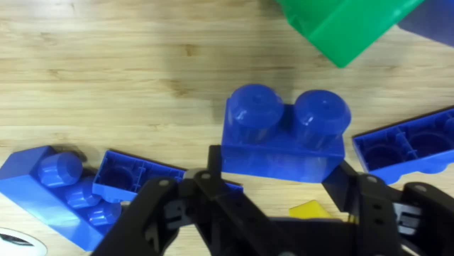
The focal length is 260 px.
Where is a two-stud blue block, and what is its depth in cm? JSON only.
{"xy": [284, 139], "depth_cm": 13.3}
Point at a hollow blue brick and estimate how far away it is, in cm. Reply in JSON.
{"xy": [408, 145], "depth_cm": 18.8}
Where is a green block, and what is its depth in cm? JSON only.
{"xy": [355, 32], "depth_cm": 8.8}
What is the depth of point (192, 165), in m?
0.24
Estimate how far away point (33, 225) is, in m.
0.31
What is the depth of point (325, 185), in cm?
15.6
